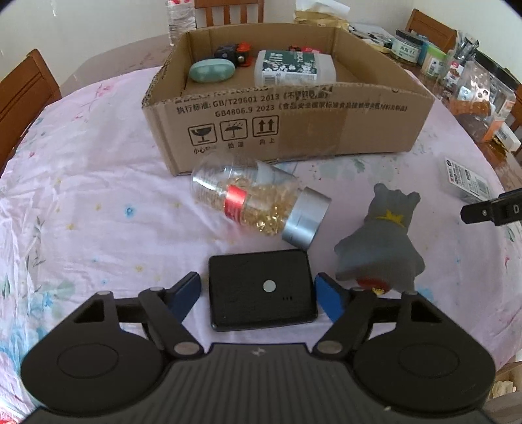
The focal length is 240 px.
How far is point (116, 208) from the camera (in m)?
0.19
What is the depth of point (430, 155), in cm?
22.9
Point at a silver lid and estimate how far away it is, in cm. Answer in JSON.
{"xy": [309, 211], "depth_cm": 14.1}
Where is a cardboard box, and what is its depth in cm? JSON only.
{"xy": [376, 109], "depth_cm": 16.9}
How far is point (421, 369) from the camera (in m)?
0.04
